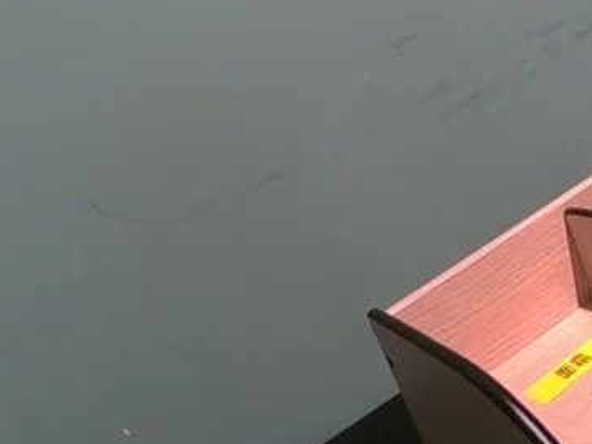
Compute the depth of the point at (310, 276) in camera coordinates. [cm]
Answer:
Around 43.3 centimetres
What's the as-the-crow-flies distance from the point at (310, 276) to the point at (276, 292)? [cm]
Answer:
Around 2.5 centimetres
Estimate, in the real 3D scene, the distance from the point at (563, 119) to the point at (267, 48). [cm]
Answer:
Around 22.4 centimetres
Distance of the point at (264, 213) relative to the point at (58, 94)? [cm]
Answer:
Around 13.8 centimetres
From the camera, how far is the point at (563, 119)? [cm]
Answer:
Around 45.4 centimetres
Range to the point at (276, 292)? [cm]
Answer:
Around 43.0 centimetres
